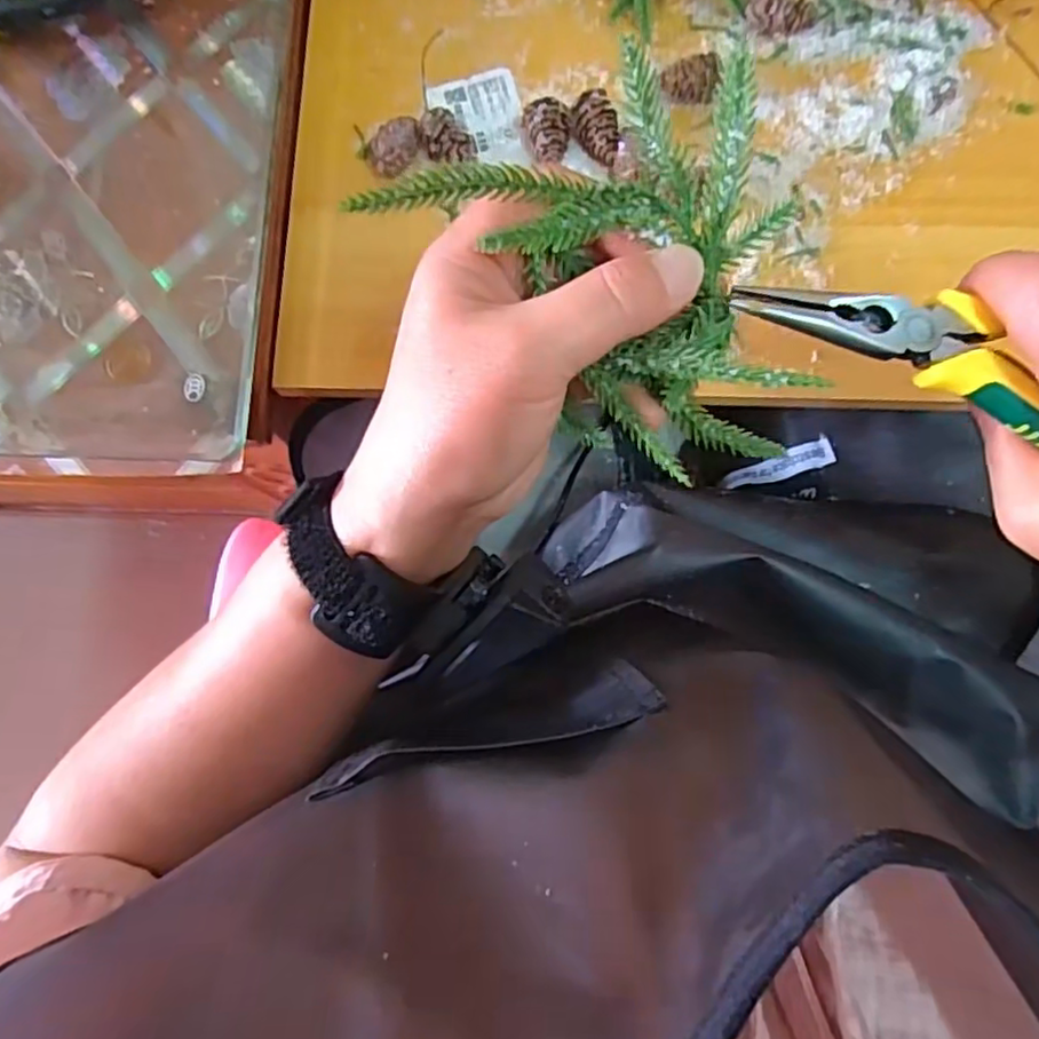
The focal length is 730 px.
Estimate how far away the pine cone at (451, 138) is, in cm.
39.2
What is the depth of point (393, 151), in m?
0.38
